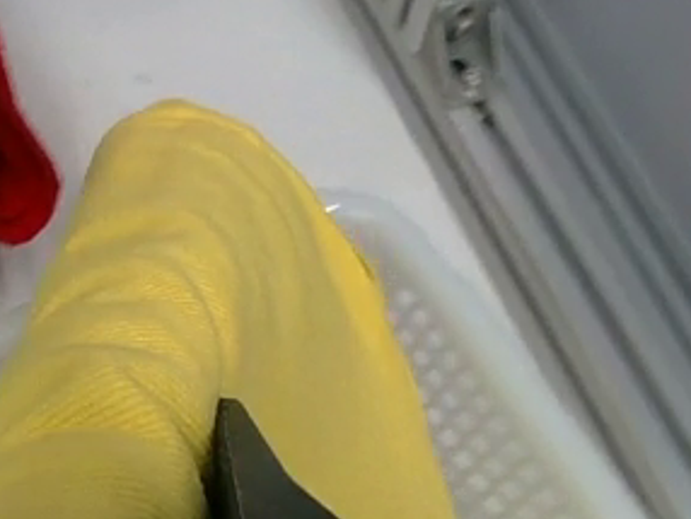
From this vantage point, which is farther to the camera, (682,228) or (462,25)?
(682,228)

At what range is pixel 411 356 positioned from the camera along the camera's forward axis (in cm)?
37.8

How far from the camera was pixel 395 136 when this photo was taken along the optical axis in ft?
1.78

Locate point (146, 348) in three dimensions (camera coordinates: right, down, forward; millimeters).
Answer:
(-26, 12, 121)

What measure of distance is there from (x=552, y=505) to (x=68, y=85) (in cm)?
34.7

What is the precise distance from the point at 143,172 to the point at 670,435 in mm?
337

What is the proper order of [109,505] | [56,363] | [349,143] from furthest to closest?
[349,143], [56,363], [109,505]

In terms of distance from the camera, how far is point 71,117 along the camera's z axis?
1.688 feet

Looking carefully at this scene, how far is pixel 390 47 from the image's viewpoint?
0.55m

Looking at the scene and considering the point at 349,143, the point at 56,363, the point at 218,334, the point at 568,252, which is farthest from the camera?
the point at 349,143

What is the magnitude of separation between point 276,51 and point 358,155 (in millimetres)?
87

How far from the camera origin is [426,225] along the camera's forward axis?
51.4cm

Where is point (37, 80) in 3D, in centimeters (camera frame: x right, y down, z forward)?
(-17.6, -10.3, 52.5)

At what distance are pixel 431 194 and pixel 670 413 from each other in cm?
16.5

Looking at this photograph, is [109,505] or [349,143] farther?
[349,143]

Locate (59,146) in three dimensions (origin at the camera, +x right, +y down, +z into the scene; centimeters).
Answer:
(-15.6, -6.2, 50.3)

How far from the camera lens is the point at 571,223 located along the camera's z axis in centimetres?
48.5

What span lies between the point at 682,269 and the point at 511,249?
0.12 meters

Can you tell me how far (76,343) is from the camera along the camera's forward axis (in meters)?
0.12

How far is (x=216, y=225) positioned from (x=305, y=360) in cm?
3.2

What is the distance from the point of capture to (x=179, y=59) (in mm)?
550

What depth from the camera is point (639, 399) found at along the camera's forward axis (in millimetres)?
443

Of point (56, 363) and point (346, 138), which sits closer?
point (56, 363)
